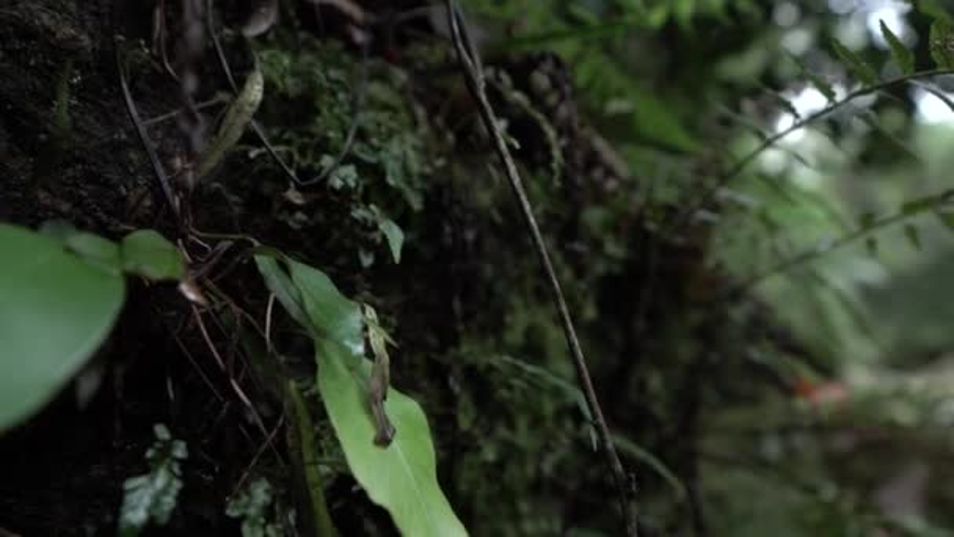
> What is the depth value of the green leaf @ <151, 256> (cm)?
about 45.0 cm
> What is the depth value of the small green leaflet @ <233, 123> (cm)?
about 52.9 cm
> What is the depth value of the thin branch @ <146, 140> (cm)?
about 51.7 cm
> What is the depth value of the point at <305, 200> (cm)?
about 59.3 cm
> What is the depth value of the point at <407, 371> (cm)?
about 65.9 cm
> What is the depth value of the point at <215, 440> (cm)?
about 54.5 cm
